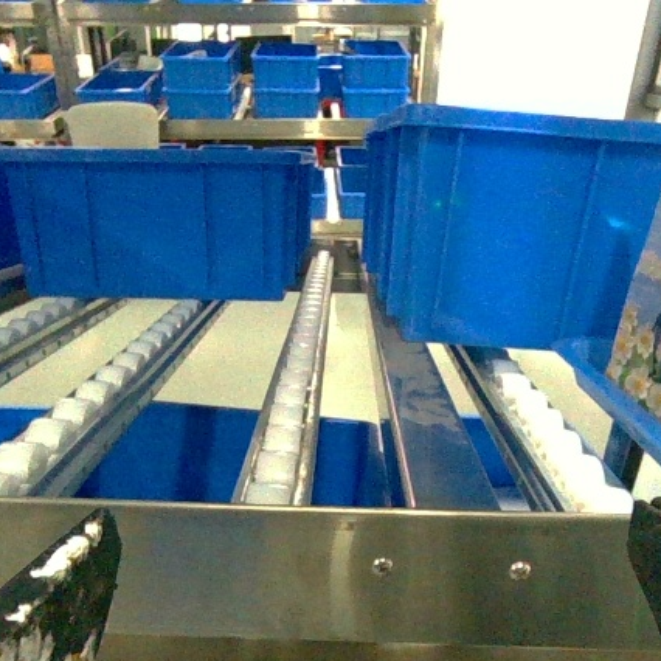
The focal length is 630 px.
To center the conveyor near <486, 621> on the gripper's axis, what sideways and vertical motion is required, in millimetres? 58 mm to the right and 147 mm down
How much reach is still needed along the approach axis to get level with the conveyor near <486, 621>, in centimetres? 9.7 cm
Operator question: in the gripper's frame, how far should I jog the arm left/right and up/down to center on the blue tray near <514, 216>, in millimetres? 129 mm to the right and 55 mm down
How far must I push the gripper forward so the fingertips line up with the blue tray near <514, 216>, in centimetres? 37.5 cm
